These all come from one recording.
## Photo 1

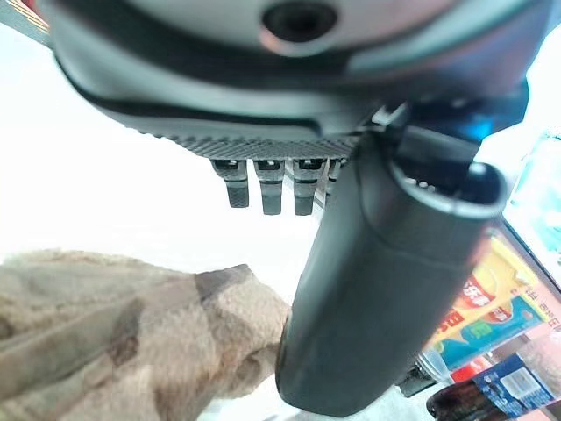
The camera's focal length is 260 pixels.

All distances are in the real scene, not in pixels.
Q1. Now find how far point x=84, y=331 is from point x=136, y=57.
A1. roughly 6.6 cm

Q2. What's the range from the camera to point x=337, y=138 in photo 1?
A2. roughly 6.4 cm

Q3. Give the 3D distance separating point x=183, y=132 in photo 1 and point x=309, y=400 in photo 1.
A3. roughly 8.2 cm

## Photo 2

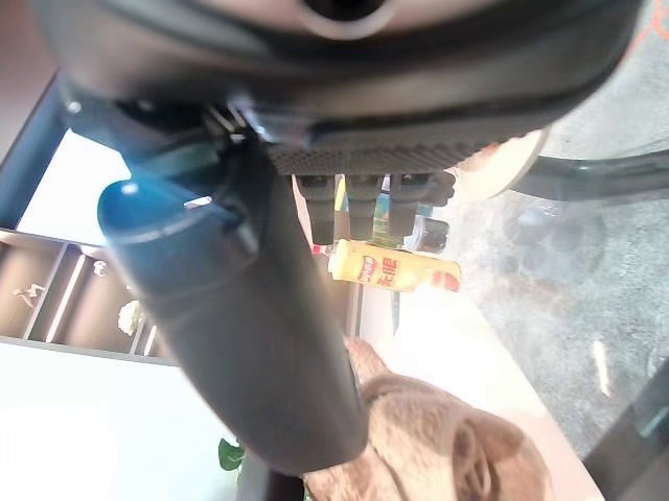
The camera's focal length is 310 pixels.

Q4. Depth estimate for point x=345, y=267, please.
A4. roughly 47.4 cm

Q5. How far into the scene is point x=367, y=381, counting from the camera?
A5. roughly 13.6 cm

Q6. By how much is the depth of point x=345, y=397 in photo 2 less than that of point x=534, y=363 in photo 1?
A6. 22.4 cm

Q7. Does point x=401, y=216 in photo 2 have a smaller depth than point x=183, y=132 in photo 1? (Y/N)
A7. N

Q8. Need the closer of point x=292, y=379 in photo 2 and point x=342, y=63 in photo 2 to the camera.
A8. point x=342, y=63 in photo 2

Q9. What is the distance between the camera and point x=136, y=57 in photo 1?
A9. roughly 4.3 cm

